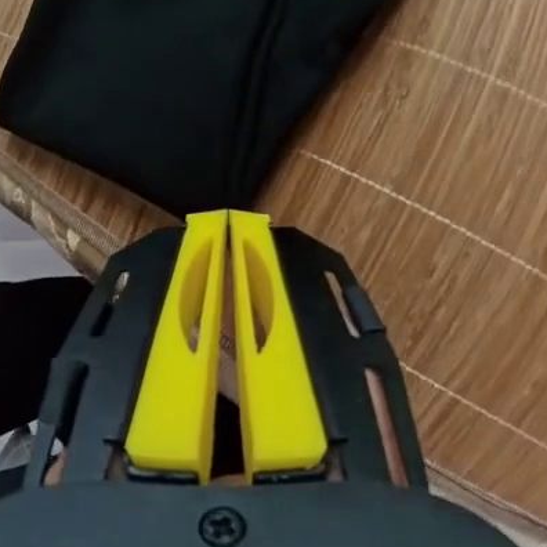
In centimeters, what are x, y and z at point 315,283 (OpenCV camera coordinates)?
(1.0, 0.3, 9.5)

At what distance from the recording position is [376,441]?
66 mm

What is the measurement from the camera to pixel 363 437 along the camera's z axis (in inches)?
2.62

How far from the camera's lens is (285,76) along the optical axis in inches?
5.77

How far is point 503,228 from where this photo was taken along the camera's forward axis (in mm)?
136

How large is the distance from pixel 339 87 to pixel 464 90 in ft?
0.173

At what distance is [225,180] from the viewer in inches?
6.42

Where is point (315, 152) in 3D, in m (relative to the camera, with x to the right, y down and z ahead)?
(0.019, -0.051, 0.159)

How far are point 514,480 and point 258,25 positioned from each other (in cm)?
23.1

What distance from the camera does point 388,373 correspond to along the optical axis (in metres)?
0.078

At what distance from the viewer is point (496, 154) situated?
13.3 cm

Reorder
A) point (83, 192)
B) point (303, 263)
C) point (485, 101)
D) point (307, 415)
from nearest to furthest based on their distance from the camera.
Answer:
point (307, 415), point (303, 263), point (485, 101), point (83, 192)

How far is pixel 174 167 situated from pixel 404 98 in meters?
0.106

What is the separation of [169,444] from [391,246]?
4.64 inches

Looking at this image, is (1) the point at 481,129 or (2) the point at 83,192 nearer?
(1) the point at 481,129

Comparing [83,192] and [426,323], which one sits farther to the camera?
[83,192]

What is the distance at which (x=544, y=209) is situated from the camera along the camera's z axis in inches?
5.09

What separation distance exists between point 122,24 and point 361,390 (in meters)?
0.213

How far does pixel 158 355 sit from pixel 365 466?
0.045 metres

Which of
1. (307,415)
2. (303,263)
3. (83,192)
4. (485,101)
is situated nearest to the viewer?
(307,415)

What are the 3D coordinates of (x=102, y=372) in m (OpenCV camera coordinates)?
(-0.033, 0.020, 0.071)

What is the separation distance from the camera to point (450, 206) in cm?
14.2
